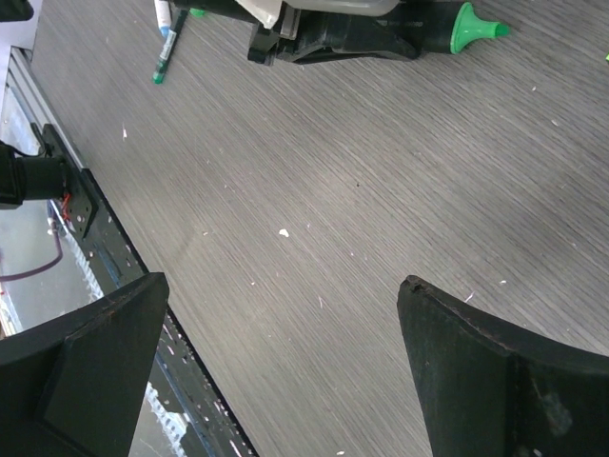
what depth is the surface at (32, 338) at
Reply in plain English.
It's 3.4 in away.
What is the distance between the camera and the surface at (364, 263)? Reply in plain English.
Around 11.9 in.
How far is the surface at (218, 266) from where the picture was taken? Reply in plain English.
16.0 in or so.
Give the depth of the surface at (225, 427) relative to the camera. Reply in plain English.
It's about 16.7 in away.
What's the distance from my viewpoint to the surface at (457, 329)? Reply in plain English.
3.9 in from the camera.
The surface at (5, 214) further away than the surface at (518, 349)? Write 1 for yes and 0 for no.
1
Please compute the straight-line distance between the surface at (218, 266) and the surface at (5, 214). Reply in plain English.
Estimated: 27.0 in.
